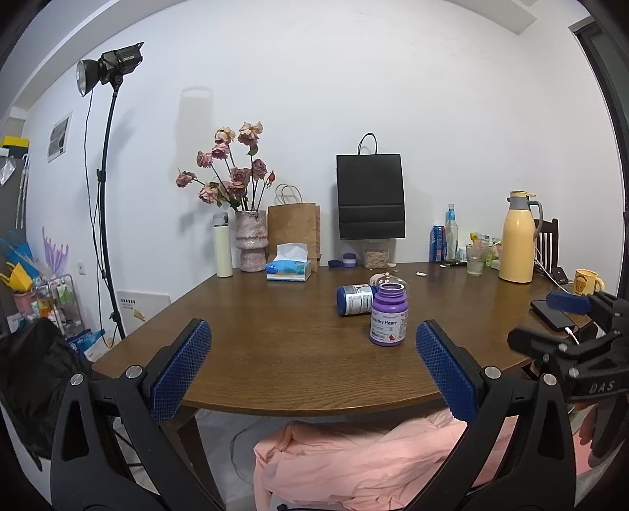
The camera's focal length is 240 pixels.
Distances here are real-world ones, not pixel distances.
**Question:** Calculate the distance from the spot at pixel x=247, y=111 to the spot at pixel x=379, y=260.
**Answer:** 859 mm

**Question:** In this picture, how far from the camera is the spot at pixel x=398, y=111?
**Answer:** 911 mm

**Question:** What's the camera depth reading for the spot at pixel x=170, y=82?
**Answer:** 883 mm

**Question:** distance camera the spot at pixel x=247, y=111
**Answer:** 922 mm

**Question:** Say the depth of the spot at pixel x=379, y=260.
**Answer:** 929 mm

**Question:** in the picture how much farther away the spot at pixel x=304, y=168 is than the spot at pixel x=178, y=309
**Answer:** 430 mm

